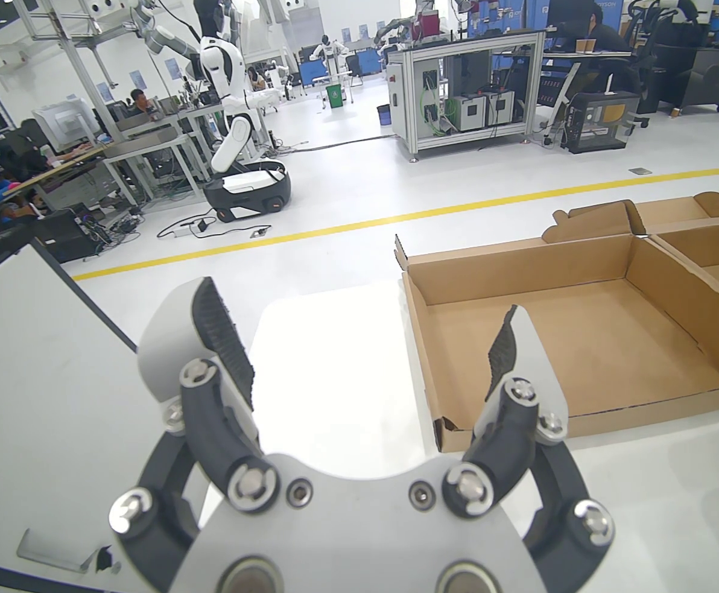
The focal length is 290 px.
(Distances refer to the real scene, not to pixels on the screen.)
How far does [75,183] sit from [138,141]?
2.564 ft

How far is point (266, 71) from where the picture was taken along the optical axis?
5501 mm

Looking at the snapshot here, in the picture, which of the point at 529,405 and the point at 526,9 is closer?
the point at 529,405

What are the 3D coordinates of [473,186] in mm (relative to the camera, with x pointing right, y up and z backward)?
(900, 868, -2234)

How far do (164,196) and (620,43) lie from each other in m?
4.996

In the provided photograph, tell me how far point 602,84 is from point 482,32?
4.073 feet

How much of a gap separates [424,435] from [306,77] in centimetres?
762.5

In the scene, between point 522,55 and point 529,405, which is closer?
point 529,405

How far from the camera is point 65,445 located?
363 millimetres

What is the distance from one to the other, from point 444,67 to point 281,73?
4.318 meters

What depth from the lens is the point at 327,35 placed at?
521.9 cm

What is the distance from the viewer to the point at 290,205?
2543 mm

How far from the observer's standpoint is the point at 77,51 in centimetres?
260.8

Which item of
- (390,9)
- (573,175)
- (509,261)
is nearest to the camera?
(509,261)

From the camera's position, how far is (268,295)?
1.668 meters

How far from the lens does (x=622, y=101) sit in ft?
7.076

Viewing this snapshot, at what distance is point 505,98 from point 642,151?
4.136 ft

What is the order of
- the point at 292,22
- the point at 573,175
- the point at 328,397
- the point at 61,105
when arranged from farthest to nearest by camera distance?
the point at 292,22 → the point at 61,105 → the point at 573,175 → the point at 328,397

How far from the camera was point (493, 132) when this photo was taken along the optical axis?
2.741 m

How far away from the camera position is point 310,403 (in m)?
0.345

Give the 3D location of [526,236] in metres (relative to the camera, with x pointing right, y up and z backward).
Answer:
(0.977, 0.353, -1.659)

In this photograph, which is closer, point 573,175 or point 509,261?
point 509,261

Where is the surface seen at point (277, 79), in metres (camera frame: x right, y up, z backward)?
(-1.709, 4.484, -5.749)
